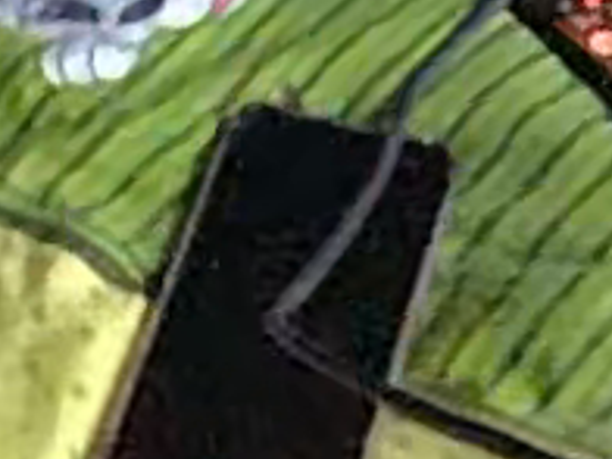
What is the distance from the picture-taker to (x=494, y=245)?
53.1cm

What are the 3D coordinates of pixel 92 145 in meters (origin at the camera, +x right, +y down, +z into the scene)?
(-0.067, -0.027, 0.551)

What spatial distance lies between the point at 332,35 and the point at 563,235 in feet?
0.354

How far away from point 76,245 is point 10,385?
0.169 ft

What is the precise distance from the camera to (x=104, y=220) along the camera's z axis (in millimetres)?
537

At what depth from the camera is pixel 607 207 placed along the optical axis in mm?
530

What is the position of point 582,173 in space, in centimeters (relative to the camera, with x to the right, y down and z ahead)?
(8.6, -1.7, 54.2)

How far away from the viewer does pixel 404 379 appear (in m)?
0.511

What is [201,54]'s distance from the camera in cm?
57.2

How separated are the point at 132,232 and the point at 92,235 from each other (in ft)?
0.041

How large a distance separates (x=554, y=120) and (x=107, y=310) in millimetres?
155

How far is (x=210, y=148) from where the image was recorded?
1.797 ft

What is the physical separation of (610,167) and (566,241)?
1.22 inches

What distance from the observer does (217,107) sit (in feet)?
1.830

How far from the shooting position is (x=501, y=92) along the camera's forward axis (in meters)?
0.565

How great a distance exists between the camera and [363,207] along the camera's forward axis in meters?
0.528

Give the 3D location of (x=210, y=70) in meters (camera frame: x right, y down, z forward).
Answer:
(-0.031, -0.052, 0.568)

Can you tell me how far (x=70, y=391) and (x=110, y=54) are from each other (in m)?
0.125

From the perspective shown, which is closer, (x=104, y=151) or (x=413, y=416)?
(x=413, y=416)
